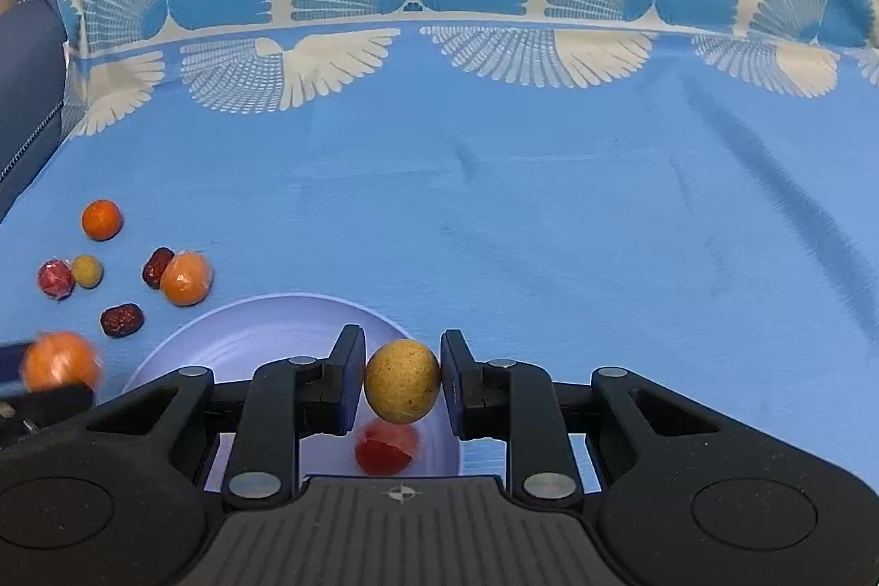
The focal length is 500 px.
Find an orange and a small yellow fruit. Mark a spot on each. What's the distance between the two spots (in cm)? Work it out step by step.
Orange: at (100, 219), depth ≈ 37.1 cm
Small yellow fruit: at (402, 380), depth ≈ 12.7 cm
Difference across the image ≈ 26.2 cm
Depth difference = 37.1 - 12.7 = 24.4 cm
Total distance = √(difference across the image² + depth difference²) = √(26.2² + 24.4²) = 35.8 cm
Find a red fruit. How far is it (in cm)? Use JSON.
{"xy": [387, 446], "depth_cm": 22.4}
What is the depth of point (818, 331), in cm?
24.5
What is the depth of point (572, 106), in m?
0.44
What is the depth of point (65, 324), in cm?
32.1
